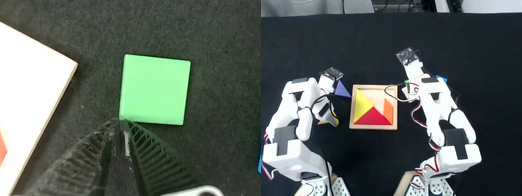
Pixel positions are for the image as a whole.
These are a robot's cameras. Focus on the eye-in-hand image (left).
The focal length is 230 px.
[INFO] measured depth of the green square seen at (155, 89): 12.5 cm.
[INFO] dist the green square seen at (155, 89) to pixel (33, 87): 6.6 cm.
[INFO] depth at pixel (86, 131): 13.4 cm.
[INFO] pixel (10, 19) depth: 12.3 cm.
[INFO] pixel (33, 87) depth: 12.6 cm.
[INFO] pixel (93, 7) camera range: 12.5 cm.
[INFO] pixel (247, 80) z-depth: 13.7 cm.
